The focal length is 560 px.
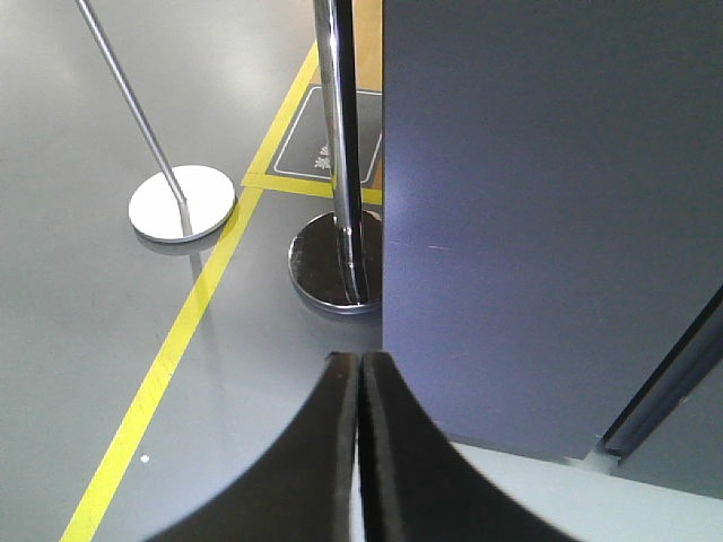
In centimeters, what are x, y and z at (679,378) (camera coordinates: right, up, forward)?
(44.0, -17.4, 77.0)

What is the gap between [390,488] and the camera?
0.229ft

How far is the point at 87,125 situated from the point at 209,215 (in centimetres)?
65.1

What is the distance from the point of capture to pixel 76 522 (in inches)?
39.60

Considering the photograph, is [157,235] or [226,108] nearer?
[157,235]

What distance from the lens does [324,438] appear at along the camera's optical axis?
0.081m

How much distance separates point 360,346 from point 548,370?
19.73 inches

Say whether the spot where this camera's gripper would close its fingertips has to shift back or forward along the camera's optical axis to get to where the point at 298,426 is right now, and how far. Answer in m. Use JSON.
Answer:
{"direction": "back", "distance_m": 0.033}

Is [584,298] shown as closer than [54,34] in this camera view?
Yes

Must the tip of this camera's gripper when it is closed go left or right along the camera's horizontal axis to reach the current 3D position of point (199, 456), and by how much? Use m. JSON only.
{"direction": "left", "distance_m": 0.308}

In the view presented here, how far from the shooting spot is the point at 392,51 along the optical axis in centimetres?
46.8

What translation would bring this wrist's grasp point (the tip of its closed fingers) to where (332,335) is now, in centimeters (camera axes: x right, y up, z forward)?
(-6.0, -15.5, 110.9)

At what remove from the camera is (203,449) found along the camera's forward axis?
107.9 centimetres

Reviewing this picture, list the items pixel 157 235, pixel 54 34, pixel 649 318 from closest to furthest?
1. pixel 649 318
2. pixel 157 235
3. pixel 54 34

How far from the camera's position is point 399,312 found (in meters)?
0.763

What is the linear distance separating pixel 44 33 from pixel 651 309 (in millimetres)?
2348

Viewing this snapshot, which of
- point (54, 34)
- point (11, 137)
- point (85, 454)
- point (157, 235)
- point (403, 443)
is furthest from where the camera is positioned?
point (54, 34)

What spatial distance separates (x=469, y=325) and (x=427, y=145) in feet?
0.998

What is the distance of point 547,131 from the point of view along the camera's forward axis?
49.2 cm

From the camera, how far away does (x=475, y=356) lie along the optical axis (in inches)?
31.53

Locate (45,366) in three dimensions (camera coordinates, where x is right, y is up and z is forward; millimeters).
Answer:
(-683, -248, 1218)

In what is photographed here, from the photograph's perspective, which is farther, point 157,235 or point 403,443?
point 157,235

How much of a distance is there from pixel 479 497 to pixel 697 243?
0.578 m

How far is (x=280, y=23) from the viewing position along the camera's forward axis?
6.911 feet

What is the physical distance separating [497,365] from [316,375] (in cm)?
47.7

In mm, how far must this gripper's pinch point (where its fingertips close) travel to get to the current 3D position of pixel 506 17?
384

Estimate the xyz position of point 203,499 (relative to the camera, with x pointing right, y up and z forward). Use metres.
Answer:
(-0.283, -0.449, 1.015)
